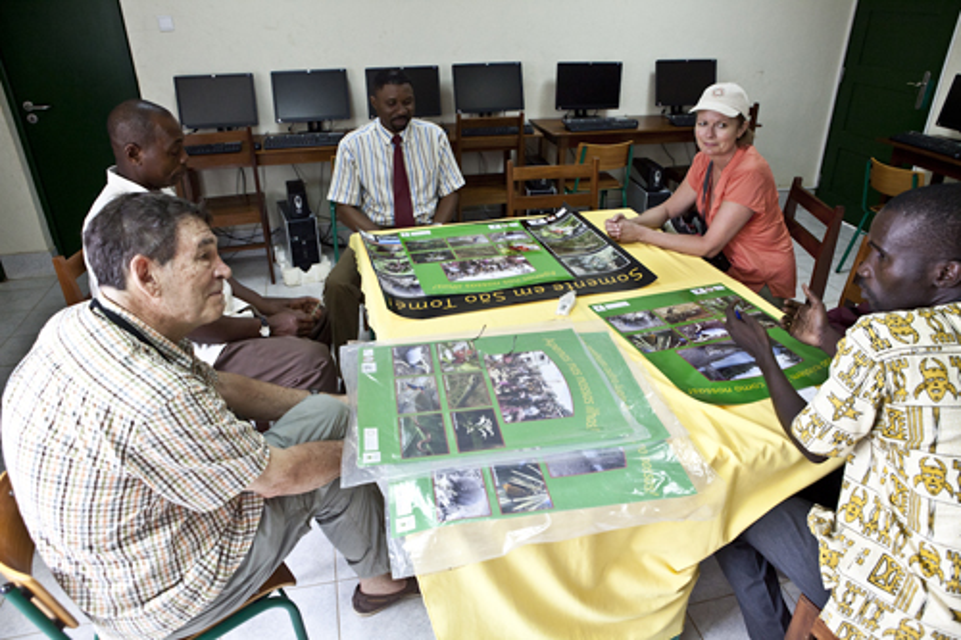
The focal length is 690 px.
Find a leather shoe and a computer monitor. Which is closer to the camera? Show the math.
Leather shoe: at (383, 600), depth ≈ 186.4 cm
Computer monitor: at (216, 100), depth ≈ 390.7 cm
Comparison: 186.4 < 390.7
Closer to the camera: leather shoe
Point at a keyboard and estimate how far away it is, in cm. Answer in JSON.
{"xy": [302, 139], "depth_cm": 386.5}
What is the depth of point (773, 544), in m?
1.543
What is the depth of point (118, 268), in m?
1.389
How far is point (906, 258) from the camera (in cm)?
132.1
